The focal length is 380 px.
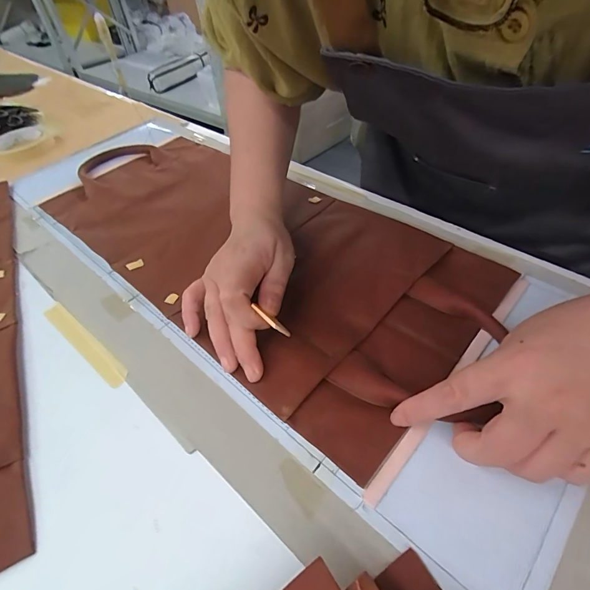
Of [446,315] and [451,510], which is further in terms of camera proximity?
[446,315]

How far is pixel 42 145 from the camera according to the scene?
0.644 meters

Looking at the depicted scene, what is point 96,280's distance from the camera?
385mm

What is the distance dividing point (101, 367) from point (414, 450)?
0.248 meters

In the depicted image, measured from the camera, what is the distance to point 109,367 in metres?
0.308

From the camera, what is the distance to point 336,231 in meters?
0.393

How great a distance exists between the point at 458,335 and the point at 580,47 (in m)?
0.189

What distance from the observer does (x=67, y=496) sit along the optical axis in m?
0.243

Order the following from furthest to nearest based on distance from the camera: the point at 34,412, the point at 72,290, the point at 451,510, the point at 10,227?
the point at 10,227
the point at 72,290
the point at 34,412
the point at 451,510

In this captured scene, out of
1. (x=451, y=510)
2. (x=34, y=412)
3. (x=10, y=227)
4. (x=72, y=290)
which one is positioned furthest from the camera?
(x=10, y=227)

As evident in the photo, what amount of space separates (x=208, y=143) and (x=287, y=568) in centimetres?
56.3

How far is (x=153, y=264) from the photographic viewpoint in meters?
0.391

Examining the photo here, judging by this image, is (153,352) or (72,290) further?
(72,290)

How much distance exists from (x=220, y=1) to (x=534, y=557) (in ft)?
1.348

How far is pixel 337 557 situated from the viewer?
0.683ft

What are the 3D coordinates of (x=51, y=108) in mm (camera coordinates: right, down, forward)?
(-511, -392, 789)

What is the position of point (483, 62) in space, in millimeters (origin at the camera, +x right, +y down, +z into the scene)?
(97, -120, 194)

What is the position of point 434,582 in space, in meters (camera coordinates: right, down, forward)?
(0.072, 0.149, 0.195)

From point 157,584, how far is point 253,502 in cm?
6.4

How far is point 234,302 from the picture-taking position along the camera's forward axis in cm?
26.6

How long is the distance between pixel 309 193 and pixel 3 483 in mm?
382

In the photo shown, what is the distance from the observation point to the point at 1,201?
0.517m

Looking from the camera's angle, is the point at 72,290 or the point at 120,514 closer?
the point at 120,514
